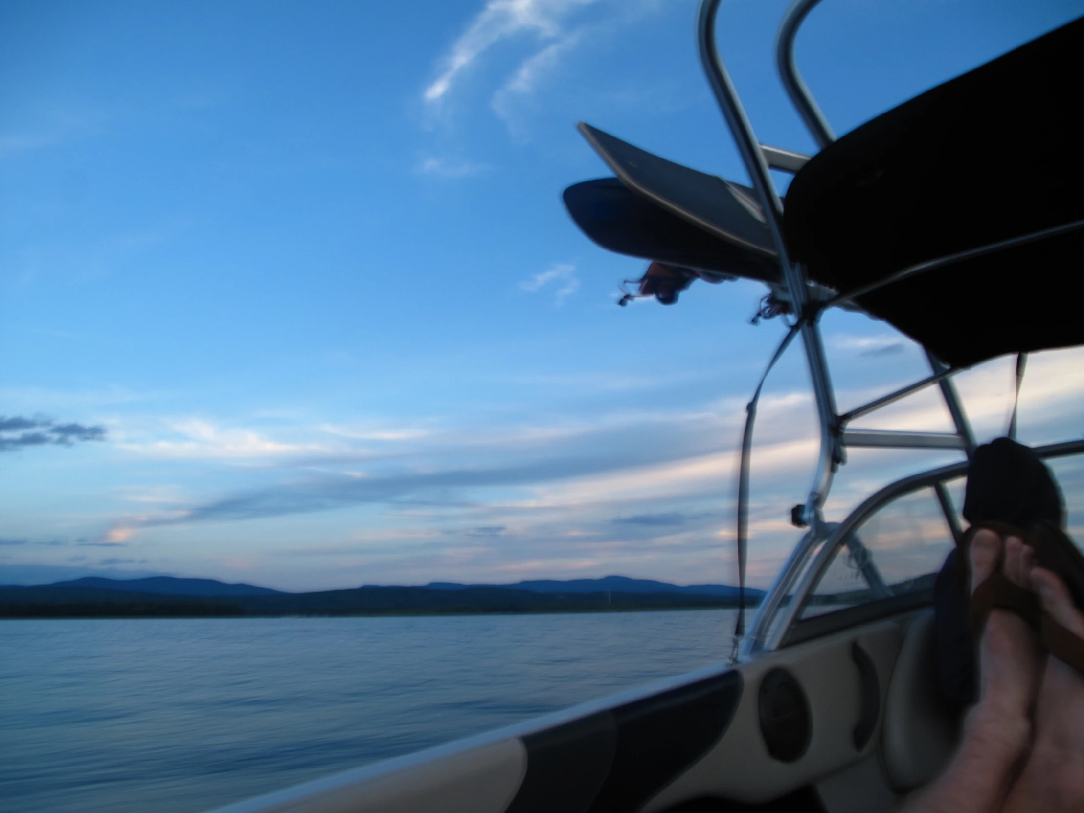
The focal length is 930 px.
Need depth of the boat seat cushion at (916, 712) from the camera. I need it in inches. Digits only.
80.4
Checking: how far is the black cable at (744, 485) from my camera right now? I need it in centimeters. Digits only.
227.4
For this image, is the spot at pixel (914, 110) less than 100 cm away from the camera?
No
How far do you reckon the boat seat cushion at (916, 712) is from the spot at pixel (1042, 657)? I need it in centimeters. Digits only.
49.8
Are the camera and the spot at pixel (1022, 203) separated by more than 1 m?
Yes
